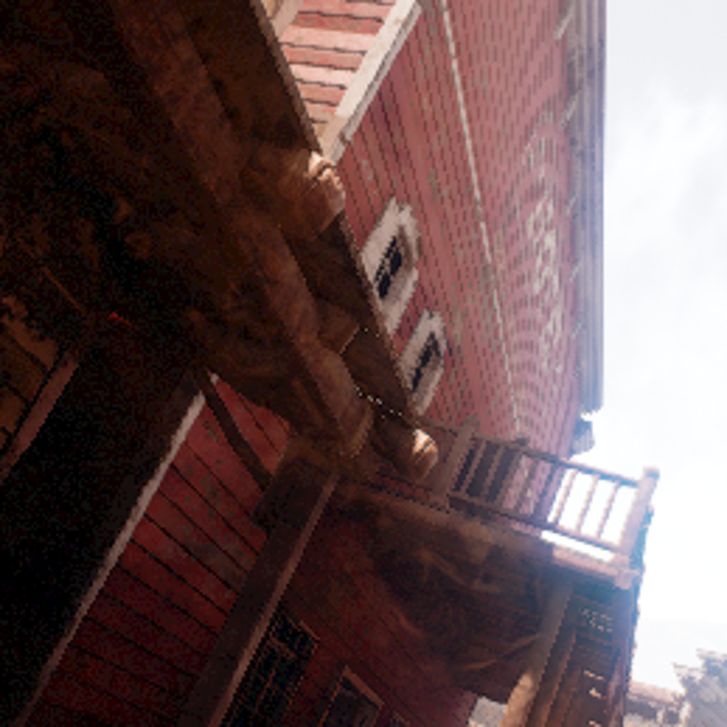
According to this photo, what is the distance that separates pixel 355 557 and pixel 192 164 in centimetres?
881

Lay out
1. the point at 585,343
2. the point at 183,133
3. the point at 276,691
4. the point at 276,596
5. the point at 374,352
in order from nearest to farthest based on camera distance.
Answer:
the point at 183,133
the point at 374,352
the point at 276,596
the point at 276,691
the point at 585,343

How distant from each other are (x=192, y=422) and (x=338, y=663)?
573cm

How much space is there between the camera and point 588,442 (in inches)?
905

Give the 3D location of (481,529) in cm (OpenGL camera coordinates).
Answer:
(117, -169, -894)

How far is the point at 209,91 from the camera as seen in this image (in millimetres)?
2677

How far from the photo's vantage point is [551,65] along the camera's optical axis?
13093 millimetres

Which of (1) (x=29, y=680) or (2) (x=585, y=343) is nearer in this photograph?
(1) (x=29, y=680)

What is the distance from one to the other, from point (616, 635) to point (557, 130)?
7.88 m

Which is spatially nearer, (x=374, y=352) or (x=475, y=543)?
(x=374, y=352)

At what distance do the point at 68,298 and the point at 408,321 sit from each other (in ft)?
19.0

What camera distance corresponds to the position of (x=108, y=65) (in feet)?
8.03

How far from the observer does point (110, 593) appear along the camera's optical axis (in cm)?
653

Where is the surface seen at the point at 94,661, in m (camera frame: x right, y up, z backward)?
(-2.05, -2.27, -6.57)

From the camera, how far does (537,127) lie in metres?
13.3

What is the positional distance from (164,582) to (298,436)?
9.91ft

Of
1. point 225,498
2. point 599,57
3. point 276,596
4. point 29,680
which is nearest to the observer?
point 276,596

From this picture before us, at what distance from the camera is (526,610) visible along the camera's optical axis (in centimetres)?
1057

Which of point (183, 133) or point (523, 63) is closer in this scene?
point (183, 133)

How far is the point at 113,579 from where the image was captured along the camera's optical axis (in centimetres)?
654

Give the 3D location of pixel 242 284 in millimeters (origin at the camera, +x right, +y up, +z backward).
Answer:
(-441, 272, -3252)

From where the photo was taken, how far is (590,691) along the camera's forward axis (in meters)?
13.7

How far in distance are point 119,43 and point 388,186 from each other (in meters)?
6.98
